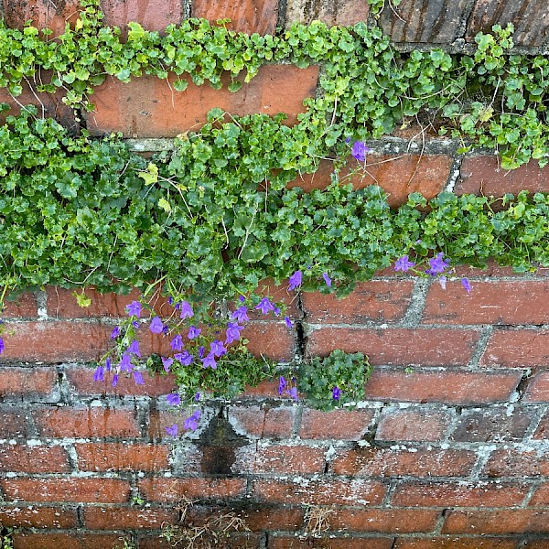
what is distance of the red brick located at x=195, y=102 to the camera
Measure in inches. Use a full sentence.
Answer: Seen from the camera, the red brick located at x=195, y=102 lies at a depth of 31.1 in.
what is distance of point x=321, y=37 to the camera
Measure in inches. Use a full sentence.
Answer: Seen from the camera, point x=321, y=37 lies at a depth of 29.2 in.
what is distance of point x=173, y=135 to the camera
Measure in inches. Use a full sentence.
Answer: Seen from the camera, point x=173, y=135 lies at a depth of 31.8 in.
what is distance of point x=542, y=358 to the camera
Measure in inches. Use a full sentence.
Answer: Seen from the camera, point x=542, y=358 lies at a depth of 37.0 in.
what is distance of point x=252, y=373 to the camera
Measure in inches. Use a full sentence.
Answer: Seen from the camera, point x=252, y=373 lies at a depth of 37.1 in.
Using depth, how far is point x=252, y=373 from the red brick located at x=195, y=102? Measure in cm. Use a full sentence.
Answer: The distance separating point x=252, y=373 and the red brick located at x=195, y=102 is roughly 32.4 cm.
